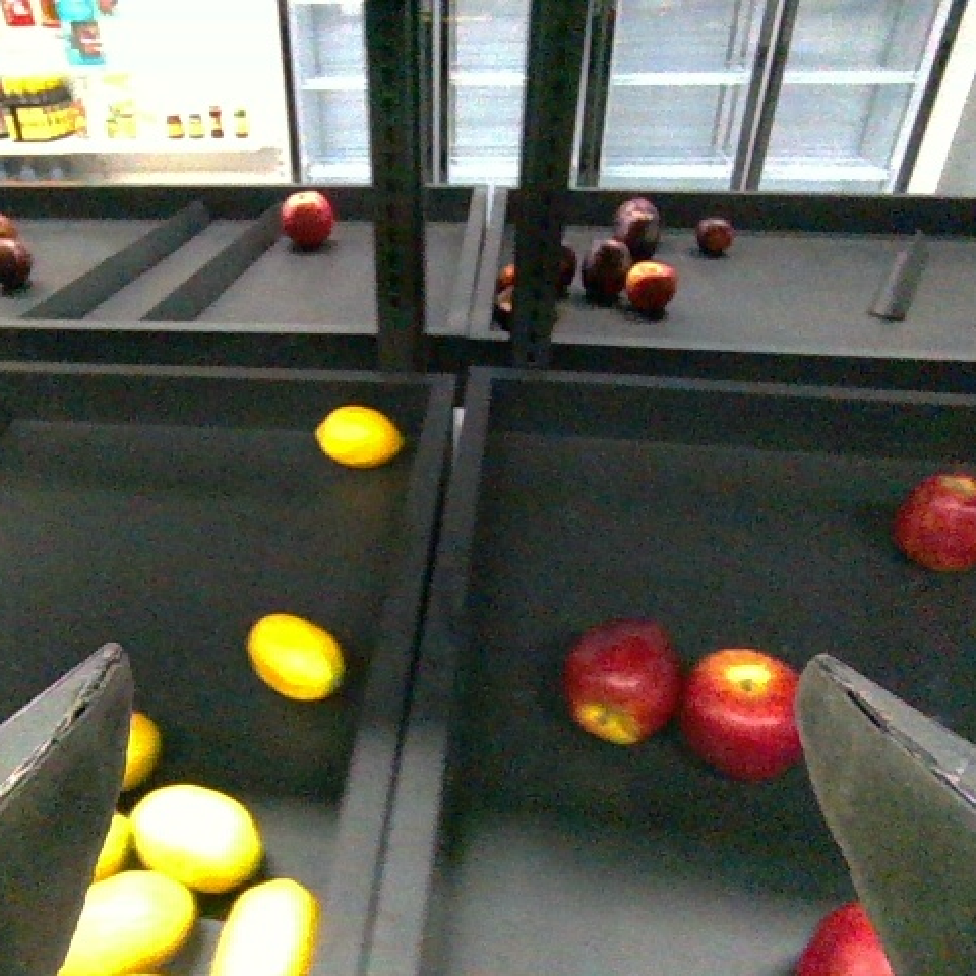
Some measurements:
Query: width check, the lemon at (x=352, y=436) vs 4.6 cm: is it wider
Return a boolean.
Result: True
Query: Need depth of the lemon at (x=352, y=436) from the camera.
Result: 88.5 cm
